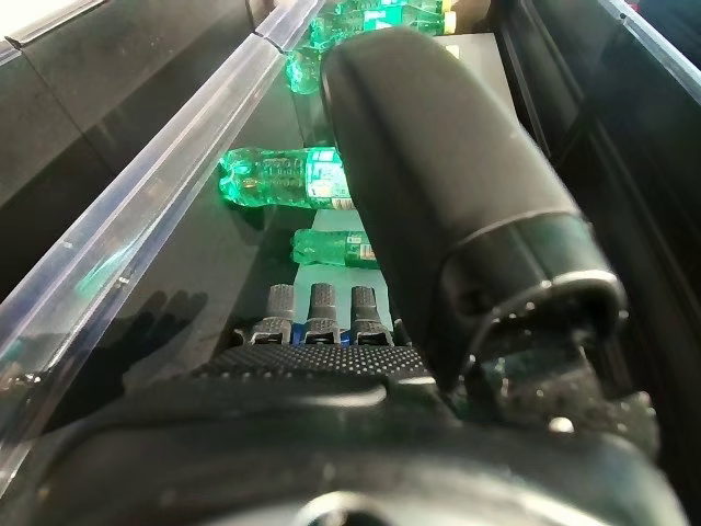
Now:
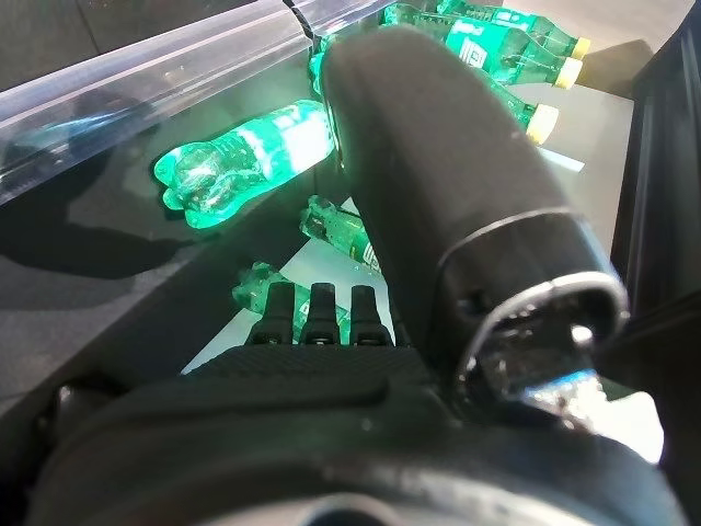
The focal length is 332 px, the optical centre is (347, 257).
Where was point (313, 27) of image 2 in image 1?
[281, 47]
